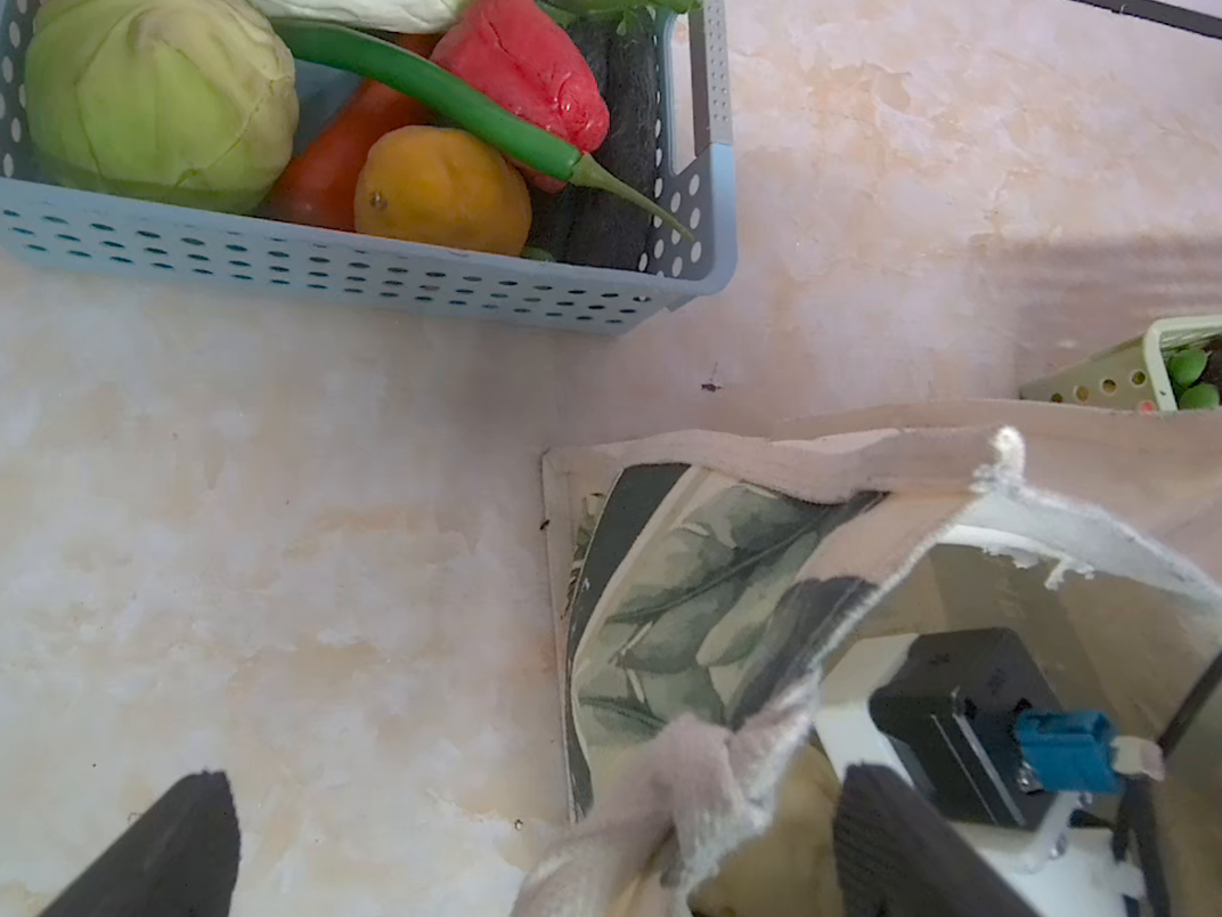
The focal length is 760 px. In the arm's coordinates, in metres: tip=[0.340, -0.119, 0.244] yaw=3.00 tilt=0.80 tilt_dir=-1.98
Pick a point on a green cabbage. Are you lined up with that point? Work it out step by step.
Green cabbage: pixel (156, 86)
Where the gripper would land if lowered straight down: (372, 696)
Offset right in the picture: about -0.087 m
Offset up in the picture: about 0.187 m
Picture right, in the arm's axes = (cos(yaw), sin(yaw)) = (cos(3.00), sin(3.00)) = (-0.990, 0.141)
Picture up, in the arm's axes = (-sin(yaw), cos(yaw)) = (-0.141, -0.990)
Move = offset right * picture right + offset up * picture up = -0.087 * (-0.990, 0.141) + 0.187 * (-0.141, -0.990) = (0.060, -0.197) m
Target = tip + move = (0.340, -0.119) + (0.060, -0.197) = (0.400, -0.316) m
Length of the move = sqrt(0.060^2 + (-0.197)^2) = 0.206 m
Lined up (within 0.02 m)? 0.206 >= 0.02, so no
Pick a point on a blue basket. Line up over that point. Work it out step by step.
Blue basket: pixel (310, 265)
Where the gripper would land if lowered straight down: (372, 696)
Offset right in the picture: about -0.034 m
Offset up in the picture: about 0.150 m
Picture right, in the arm's axes = (cos(yaw), sin(yaw)) = (cos(3.00), sin(3.00)) = (-0.990, 0.141)
Picture up, in the arm's axes = (-sin(yaw), cos(yaw)) = (-0.141, -0.990)
Move = offset right * picture right + offset up * picture up = -0.034 * (-0.990, 0.141) + 0.150 * (-0.141, -0.990) = (0.013, -0.153) m
Target = tip + move = (0.340, -0.119) + (0.013, -0.153) = (0.353, -0.272) m
Length of the move = sqrt(0.013^2 + (-0.153)^2) = 0.154 m
Lined up already (within 0.02 m)? 0.154 >= 0.02, so no
